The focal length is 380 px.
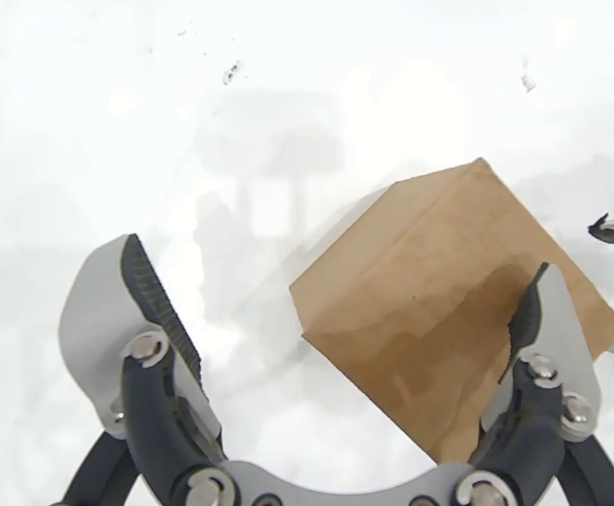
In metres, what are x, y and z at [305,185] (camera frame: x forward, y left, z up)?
(0.189, 0.001, 0.034)

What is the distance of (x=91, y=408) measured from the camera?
0.19 metres

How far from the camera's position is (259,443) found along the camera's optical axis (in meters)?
0.20

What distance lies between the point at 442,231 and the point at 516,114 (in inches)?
5.25

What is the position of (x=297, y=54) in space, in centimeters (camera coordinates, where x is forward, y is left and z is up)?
(18.2, 0.5, 9.7)

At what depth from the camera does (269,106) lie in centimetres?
18.3

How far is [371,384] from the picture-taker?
11.5 centimetres

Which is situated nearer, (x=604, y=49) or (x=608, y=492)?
(x=608, y=492)

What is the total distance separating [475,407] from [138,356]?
0.10 meters

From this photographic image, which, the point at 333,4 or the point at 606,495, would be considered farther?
the point at 333,4

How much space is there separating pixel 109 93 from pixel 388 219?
0.14 metres

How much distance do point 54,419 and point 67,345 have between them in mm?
139

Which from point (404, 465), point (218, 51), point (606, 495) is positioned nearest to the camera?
point (606, 495)

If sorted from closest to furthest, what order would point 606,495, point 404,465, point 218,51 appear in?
point 606,495 → point 218,51 → point 404,465

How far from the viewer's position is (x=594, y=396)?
2.89 inches

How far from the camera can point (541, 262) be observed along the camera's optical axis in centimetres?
11.1

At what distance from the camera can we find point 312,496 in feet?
0.20

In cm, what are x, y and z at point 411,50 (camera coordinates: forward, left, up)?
(18.7, -5.4, 10.5)

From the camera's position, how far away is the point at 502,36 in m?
0.19

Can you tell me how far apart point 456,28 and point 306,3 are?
0.263 feet

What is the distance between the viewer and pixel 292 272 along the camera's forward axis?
0.19m

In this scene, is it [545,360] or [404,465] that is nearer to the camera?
[545,360]
